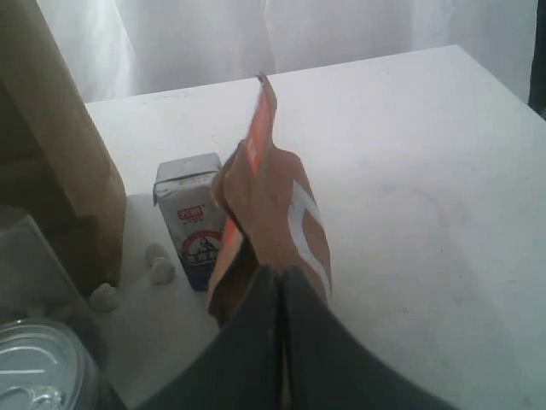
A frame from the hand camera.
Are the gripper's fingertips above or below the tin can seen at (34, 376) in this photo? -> Above
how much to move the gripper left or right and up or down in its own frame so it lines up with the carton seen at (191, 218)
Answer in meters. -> 0.058 meters to the left, then 0.053 meters down
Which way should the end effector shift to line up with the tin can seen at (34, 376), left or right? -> Left
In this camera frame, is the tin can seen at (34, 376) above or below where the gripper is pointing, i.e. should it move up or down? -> Down
